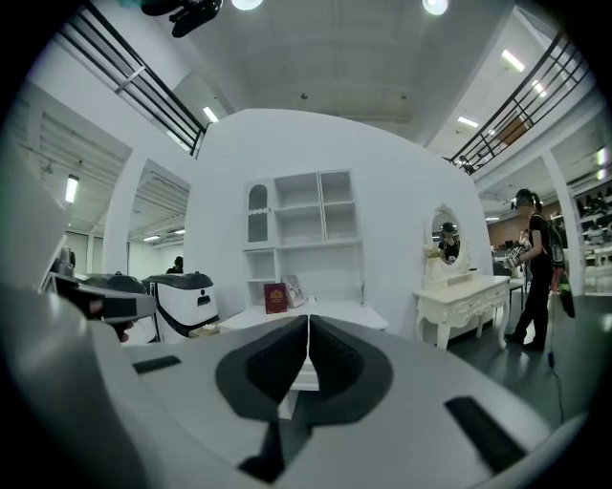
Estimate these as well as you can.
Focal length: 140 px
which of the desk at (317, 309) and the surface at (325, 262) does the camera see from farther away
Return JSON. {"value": "surface at (325, 262)"}
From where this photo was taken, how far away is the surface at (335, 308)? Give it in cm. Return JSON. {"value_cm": 107.1}
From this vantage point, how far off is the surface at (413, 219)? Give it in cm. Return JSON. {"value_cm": 128.5}
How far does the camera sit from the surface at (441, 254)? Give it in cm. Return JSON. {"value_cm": 110.6}
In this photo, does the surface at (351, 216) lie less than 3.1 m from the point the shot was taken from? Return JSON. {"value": true}
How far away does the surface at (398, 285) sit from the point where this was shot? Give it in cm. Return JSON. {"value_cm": 122.9}
